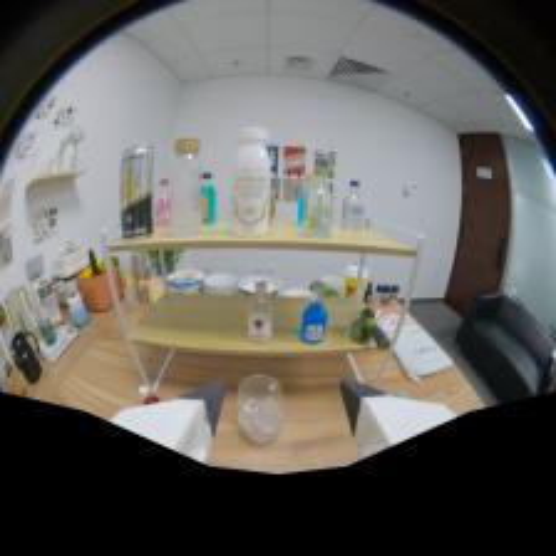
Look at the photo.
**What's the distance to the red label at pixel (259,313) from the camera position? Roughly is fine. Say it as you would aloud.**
Three hundred twenty millimetres.

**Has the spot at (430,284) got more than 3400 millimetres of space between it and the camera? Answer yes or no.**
No.

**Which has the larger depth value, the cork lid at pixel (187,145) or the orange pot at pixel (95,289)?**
The orange pot.

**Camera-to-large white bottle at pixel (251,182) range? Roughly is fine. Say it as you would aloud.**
Two hundred forty-eight millimetres.

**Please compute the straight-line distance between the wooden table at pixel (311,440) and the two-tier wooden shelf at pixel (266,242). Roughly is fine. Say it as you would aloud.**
Three hundred forty-eight millimetres.

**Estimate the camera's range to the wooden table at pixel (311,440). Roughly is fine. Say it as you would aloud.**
Three hundred eight millimetres.

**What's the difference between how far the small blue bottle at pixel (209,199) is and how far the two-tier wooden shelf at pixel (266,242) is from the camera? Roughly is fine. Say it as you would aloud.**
Ninety-eight millimetres.

